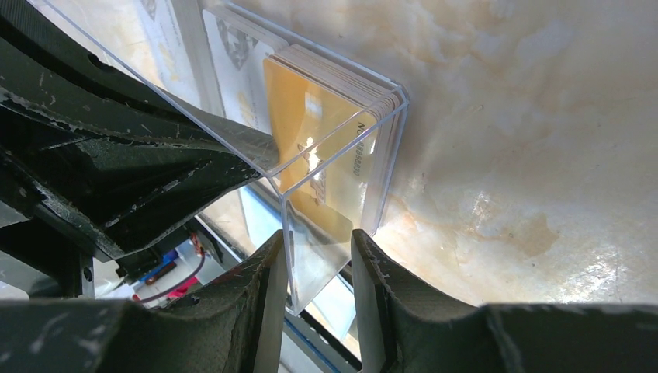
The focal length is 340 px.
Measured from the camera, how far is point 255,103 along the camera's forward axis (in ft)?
0.570

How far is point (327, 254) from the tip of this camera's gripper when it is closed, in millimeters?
24

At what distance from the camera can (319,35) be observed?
133mm

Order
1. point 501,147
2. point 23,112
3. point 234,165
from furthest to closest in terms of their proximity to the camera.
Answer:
point 234,165, point 501,147, point 23,112

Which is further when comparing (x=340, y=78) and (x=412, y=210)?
(x=412, y=210)

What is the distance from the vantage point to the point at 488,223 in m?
0.127

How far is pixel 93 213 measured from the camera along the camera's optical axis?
0.122m

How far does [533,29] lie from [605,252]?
7.1 centimetres

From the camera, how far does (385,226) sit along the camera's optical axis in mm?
177

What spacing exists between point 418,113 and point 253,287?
8.2cm

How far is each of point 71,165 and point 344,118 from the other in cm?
9.5

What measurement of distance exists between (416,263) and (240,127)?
0.111m

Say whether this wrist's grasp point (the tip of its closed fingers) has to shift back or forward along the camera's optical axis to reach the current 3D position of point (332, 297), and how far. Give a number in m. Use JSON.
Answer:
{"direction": "forward", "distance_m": 0.120}

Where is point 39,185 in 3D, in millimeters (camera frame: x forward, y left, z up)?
(96, 84, 1)

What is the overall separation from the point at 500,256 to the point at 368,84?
85mm

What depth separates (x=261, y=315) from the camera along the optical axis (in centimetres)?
8.2

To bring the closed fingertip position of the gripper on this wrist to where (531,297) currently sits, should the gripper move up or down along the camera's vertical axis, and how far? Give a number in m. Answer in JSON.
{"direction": "down", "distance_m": 0.023}

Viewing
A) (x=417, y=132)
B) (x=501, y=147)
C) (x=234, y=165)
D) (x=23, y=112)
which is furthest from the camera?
(x=234, y=165)

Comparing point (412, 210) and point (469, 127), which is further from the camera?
point (412, 210)

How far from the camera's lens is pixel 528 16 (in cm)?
8.2

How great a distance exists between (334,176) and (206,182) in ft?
0.190

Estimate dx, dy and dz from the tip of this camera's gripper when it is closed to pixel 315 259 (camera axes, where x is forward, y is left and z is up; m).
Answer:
(0.013, 0.003, -0.014)

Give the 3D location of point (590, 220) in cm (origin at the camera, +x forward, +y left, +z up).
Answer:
(9.9, -7.8, -0.9)

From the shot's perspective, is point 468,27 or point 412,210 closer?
point 468,27

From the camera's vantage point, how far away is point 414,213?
15.4 cm

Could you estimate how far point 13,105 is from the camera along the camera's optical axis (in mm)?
81

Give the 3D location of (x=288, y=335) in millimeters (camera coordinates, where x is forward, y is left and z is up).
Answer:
(503, 62, -220)
